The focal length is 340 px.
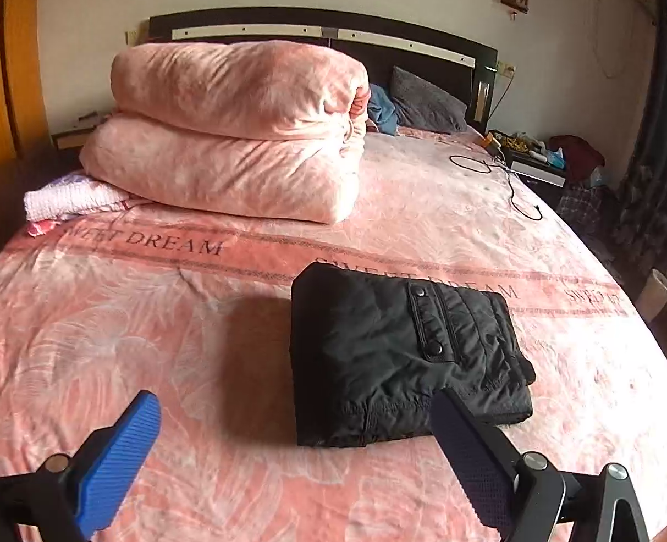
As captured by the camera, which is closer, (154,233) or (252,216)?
(154,233)

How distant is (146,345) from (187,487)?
0.731ft

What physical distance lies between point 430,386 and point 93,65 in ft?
7.690

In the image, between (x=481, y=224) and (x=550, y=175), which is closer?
(x=481, y=224)

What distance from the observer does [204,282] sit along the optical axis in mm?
548

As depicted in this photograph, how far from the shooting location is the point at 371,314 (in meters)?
0.432

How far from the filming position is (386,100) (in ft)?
4.870

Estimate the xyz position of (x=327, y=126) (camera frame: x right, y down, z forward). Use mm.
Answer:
(-7, -321, 698)

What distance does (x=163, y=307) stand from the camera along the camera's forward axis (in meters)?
0.489

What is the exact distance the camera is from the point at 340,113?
2.190 feet

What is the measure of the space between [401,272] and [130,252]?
540 mm

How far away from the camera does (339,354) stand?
1.245 feet

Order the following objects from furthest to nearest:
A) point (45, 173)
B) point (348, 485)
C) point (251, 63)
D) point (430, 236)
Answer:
point (45, 173)
point (430, 236)
point (251, 63)
point (348, 485)

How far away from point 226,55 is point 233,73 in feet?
0.263

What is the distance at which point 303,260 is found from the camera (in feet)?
2.075

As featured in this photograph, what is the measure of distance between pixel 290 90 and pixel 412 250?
1.377 ft

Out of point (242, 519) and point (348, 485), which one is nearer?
point (242, 519)

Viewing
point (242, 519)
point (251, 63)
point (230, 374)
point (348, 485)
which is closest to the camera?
point (242, 519)

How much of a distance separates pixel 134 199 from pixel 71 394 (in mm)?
539

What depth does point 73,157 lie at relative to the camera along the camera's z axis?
1376 millimetres

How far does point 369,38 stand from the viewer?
149.8 centimetres

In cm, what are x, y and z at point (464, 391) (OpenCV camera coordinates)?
(16.8, 14.6, 38.0)

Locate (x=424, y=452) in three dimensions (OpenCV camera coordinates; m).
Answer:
(0.120, 0.222, 0.367)
